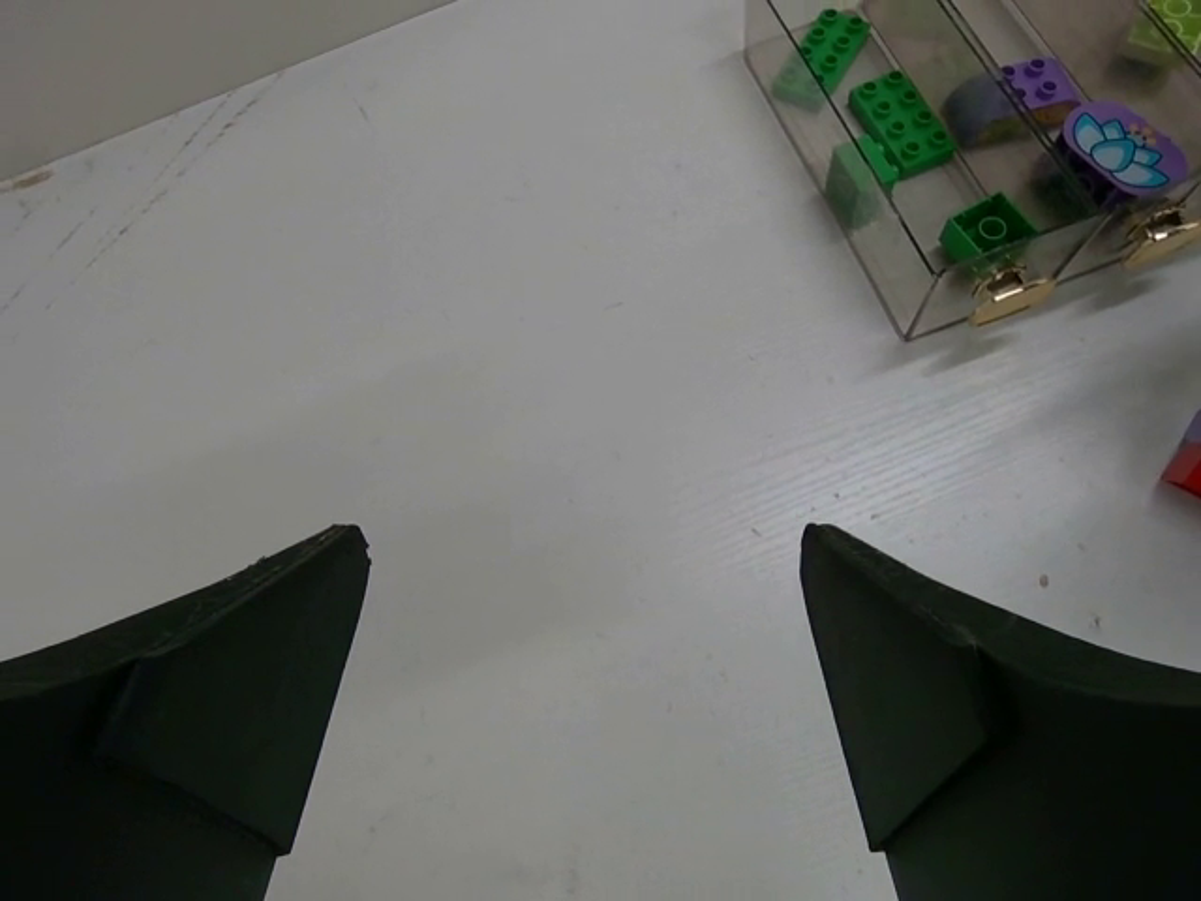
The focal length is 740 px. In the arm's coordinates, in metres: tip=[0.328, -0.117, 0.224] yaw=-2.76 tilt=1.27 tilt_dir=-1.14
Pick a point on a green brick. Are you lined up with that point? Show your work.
Green brick: pixel (836, 38)
Spot straight below the gripper: (658, 661)
Gap right in the image ≈ 0.117 m
Gap up in the image ≈ 0.348 m
Image right, in the arm's axes = (cos(yaw), sin(yaw)) = (cos(-2.76), sin(-2.76)) = (-0.928, -0.372)
Image up, in the arm's axes = (-sin(yaw), cos(yaw)) = (0.372, -0.928)
Move = gap right × image right + gap up × image up = 0.117 × (-0.928, -0.372) + 0.348 × (0.372, -0.928) = (0.021, -0.366) m
Target = tip + move = (0.328, -0.117) + (0.021, -0.366) = (0.349, -0.483) m
Distance to move = √(0.021² + (-0.366)²) = 0.367 m
Lined up (within 0.02 m)? 0.367 ≥ 0.02, so no
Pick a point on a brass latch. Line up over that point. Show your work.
Brass latch: pixel (1006, 291)
Spot straight below the gripper: (658, 661)
Gap right in the image ≈ 0.168 m
Gap up in the image ≈ 0.155 m
Image right, in the arm's axes = (cos(yaw), sin(yaw)) = (cos(-2.76), sin(-2.76)) = (-0.928, -0.372)
Image up, in the arm's axes = (-sin(yaw), cos(yaw)) = (0.372, -0.928)
Move = gap right × image right + gap up × image up = 0.168 × (-0.928, -0.372) + 0.155 × (0.372, -0.928) = (-0.098, -0.206) m
Target = tip + move = (0.328, -0.117) + (-0.098, -0.206) = (0.230, -0.323) m
Distance to move = √((-0.098)² + (-0.206)²) = 0.228 m
Lined up to begin with (within 0.02 m)? 0.228 ≥ 0.02, so no
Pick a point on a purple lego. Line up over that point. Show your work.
Purple lego: pixel (1123, 160)
Spot straight below the gripper: (658, 661)
Gap right in the image ≈ 0.240 m
Gap up in the image ≈ 0.229 m
Image right, in the arm's axes = (cos(yaw), sin(yaw)) = (cos(-2.76), sin(-2.76)) = (-0.928, -0.372)
Image up, in the arm's axes = (-sin(yaw), cos(yaw)) = (0.372, -0.928)
Move = gap right × image right + gap up × image up = 0.240 × (-0.928, -0.372) + 0.229 × (0.372, -0.928) = (-0.138, -0.302) m
Target = tip + move = (0.328, -0.117) + (-0.138, -0.302) = (0.190, -0.419) m
Distance to move = √((-0.138)² + (-0.302)²) = 0.332 m
Lined up to begin with (within 0.02 m)? 0.332 ≥ 0.02, so no
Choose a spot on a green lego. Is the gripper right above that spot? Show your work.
Green lego: pixel (890, 107)
Spot straight below the gripper: (658, 661)
Gap right in the image ≈ 0.141 m
Gap up in the image ≈ 0.296 m
Image right, in the arm's axes = (cos(yaw), sin(yaw)) = (cos(-2.76), sin(-2.76)) = (-0.928, -0.372)
Image up, in the arm's axes = (-sin(yaw), cos(yaw)) = (0.372, -0.928)
Move = gap right × image right + gap up × image up = 0.141 × (-0.928, -0.372) + 0.296 × (0.372, -0.928) = (-0.021, -0.327) m
Target = tip + move = (0.328, -0.117) + (-0.021, -0.327) = (0.307, -0.444) m
Distance to move = √((-0.021)² + (-0.327)²) = 0.328 m
Lined up (within 0.02 m)? 0.328 ≥ 0.02, so no
